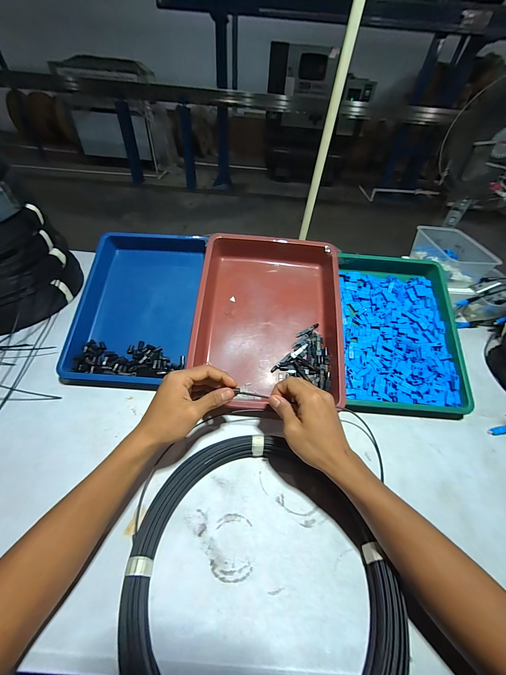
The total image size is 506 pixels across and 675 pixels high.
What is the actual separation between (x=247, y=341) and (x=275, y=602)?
1.200 feet

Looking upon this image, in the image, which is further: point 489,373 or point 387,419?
point 489,373

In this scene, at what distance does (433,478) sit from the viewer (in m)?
0.367

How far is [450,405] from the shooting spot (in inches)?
16.76

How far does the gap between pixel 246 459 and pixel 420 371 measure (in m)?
0.344

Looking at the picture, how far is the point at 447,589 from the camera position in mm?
216

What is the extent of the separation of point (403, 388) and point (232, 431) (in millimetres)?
311

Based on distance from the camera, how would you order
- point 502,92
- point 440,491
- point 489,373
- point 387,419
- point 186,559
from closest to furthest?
point 186,559 < point 440,491 < point 387,419 < point 489,373 < point 502,92

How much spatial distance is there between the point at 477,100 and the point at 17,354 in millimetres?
1829

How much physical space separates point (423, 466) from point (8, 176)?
2.827 ft

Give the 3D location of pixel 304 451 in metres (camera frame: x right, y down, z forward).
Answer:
(0.059, 0.130, 0.281)

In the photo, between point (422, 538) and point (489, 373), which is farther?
point (489, 373)

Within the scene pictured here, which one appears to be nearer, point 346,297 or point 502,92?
point 346,297

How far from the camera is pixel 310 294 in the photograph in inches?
21.13

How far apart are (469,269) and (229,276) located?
54.7cm

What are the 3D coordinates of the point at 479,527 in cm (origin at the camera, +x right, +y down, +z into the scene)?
(30.0, 25.2, 32.2)

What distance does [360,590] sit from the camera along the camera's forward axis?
0.273 metres

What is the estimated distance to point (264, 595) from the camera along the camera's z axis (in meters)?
0.266

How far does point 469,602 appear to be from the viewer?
0.207 metres

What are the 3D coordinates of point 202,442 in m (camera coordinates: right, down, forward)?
(-0.077, 0.163, 0.379)

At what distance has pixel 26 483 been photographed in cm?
33.0

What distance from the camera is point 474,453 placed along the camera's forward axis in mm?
395

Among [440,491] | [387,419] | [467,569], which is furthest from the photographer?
[387,419]
